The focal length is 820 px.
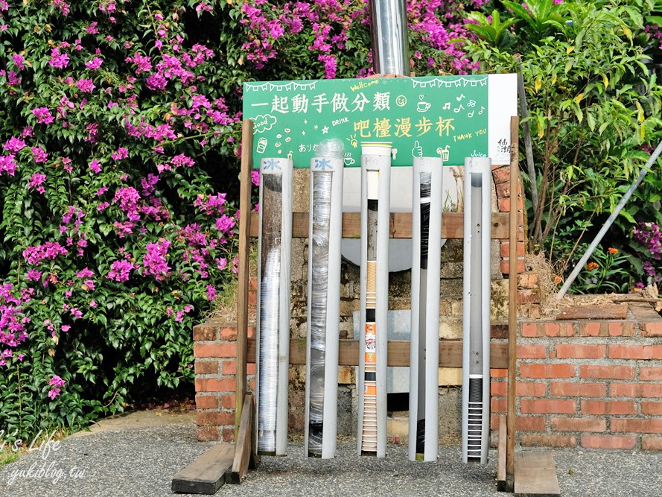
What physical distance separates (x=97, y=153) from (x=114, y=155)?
0.11 metres

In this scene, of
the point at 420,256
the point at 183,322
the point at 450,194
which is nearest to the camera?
the point at 420,256

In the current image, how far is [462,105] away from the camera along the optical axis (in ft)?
11.9

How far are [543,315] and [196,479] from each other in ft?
6.10

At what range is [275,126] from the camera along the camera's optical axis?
3.73m

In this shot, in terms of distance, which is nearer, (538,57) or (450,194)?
(450,194)

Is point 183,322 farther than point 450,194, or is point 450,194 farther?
point 183,322

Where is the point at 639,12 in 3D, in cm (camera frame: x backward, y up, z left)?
(-530, 153, -199)

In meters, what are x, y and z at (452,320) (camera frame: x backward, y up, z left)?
(-4.01, -0.35, -0.59)

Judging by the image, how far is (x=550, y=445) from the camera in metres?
3.90

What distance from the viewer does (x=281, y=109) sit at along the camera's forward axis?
3.71 meters

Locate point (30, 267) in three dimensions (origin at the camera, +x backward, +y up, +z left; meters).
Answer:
(-4.51, -0.10, 1.66)

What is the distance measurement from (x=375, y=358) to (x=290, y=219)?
2.20 feet

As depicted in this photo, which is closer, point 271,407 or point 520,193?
point 271,407

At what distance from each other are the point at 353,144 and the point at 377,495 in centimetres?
151

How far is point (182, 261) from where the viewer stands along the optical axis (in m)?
4.73

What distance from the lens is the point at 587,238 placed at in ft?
17.8

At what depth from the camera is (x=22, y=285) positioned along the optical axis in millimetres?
4447

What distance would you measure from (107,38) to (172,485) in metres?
2.68

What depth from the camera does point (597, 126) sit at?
5018 mm

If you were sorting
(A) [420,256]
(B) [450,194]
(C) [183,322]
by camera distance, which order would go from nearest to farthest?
1. (A) [420,256]
2. (B) [450,194]
3. (C) [183,322]

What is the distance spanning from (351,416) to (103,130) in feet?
6.93

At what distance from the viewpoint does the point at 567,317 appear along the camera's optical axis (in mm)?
3909
